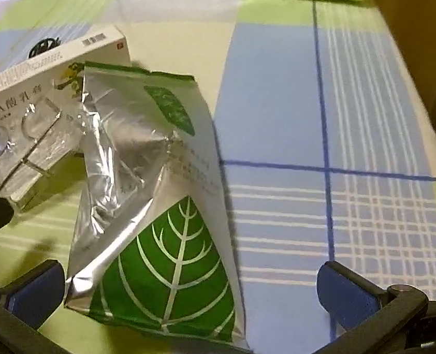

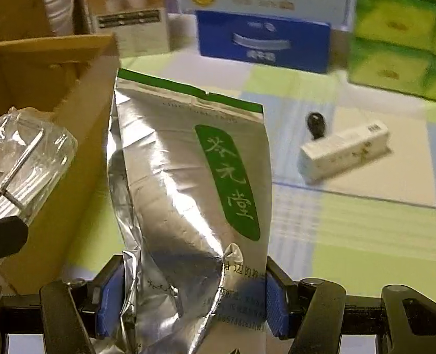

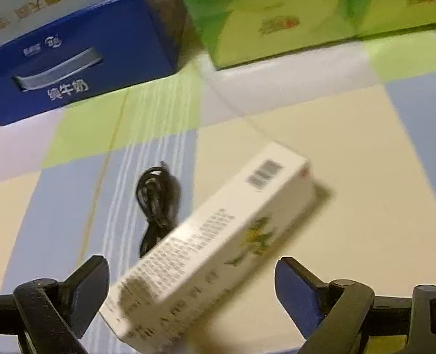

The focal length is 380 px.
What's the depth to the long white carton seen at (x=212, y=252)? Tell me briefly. 173 millimetres or so.
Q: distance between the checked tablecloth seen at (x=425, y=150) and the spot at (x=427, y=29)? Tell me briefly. Around 148 millimetres, point to point.
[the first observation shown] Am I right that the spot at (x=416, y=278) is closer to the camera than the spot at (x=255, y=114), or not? yes
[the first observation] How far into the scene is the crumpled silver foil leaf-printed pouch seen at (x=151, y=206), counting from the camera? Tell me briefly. Estimated at 169 millimetres.
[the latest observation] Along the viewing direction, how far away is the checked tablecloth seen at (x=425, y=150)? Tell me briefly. Looks like 219 millimetres.
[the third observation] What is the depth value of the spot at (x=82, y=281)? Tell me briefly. About 108 millimetres.
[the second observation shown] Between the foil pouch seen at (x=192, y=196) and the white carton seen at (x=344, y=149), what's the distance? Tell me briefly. About 351 millimetres apart.
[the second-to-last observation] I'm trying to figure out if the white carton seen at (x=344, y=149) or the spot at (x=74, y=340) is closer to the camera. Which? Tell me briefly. The spot at (x=74, y=340) is in front.
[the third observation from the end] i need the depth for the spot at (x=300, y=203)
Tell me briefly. Maybe 219 millimetres.
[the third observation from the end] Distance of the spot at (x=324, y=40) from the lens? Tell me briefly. Roughly 325 millimetres.
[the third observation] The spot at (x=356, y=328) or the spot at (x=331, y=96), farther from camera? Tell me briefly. The spot at (x=331, y=96) is deeper.
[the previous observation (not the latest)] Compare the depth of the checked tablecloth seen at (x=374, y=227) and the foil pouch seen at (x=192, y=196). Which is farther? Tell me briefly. That would be the checked tablecloth.
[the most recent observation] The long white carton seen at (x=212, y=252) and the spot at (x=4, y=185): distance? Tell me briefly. Around 248 millimetres, point to point.
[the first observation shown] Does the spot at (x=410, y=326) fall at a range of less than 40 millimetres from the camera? no
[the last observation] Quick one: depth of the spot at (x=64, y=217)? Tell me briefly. That's 272 millimetres.
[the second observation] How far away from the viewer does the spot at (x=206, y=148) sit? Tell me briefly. The camera is 137 millimetres from the spot at (x=206, y=148).
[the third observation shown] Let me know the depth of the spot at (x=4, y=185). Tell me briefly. 323 millimetres, roughly.
